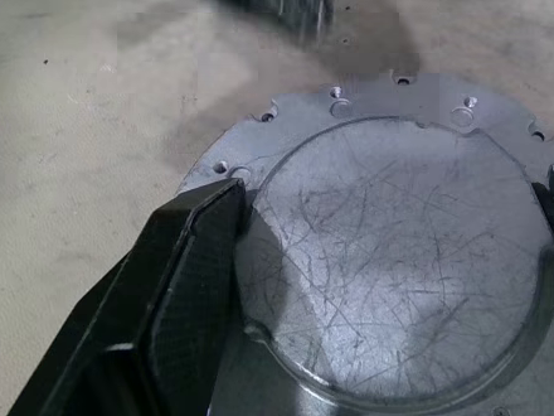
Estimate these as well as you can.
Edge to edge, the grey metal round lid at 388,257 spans 2.2 inches.
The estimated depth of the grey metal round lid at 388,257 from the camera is 3.7 inches.
